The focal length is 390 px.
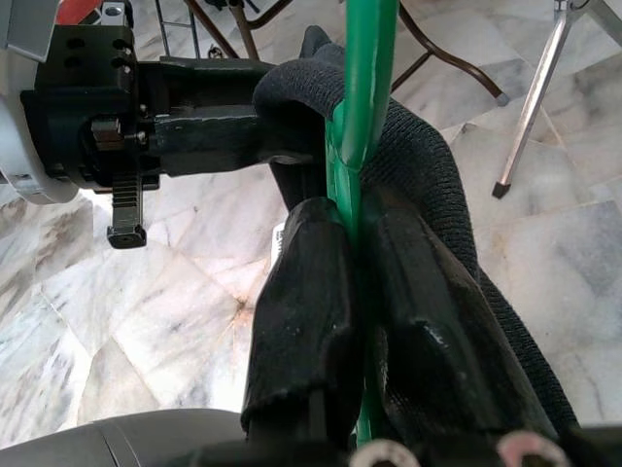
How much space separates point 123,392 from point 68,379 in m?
0.28

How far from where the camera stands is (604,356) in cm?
68.0

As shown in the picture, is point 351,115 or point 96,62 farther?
point 96,62

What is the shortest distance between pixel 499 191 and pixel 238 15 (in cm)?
68.7

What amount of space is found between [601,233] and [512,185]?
0.21m

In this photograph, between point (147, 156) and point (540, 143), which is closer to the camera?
point (147, 156)

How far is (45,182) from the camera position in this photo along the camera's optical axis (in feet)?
0.45

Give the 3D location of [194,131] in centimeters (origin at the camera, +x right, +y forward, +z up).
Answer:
(-4.0, 13.7, 3.4)

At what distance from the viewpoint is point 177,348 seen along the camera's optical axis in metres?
1.11

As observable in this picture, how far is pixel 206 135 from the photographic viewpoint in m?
0.14

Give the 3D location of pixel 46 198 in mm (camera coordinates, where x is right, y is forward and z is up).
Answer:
(-96, 141, 11)

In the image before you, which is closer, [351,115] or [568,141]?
[351,115]

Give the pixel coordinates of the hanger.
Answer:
(362, 89)

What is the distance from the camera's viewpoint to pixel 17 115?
118mm

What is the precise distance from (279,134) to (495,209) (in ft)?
2.92

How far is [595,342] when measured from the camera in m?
0.69

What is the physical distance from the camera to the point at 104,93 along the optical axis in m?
0.12

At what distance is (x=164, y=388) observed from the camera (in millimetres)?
1051
